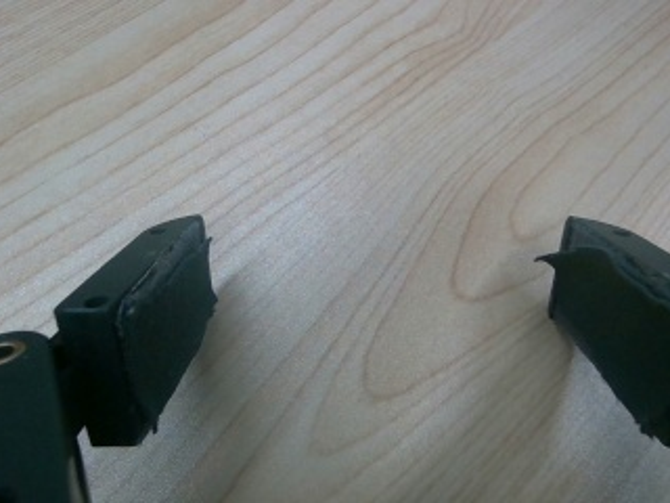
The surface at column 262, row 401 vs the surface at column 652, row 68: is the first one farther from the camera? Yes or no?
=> No
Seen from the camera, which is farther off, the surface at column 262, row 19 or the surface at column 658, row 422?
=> surface at column 262, row 19
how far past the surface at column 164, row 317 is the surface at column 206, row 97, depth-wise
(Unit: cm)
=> 6
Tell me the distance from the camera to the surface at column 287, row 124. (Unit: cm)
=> 12
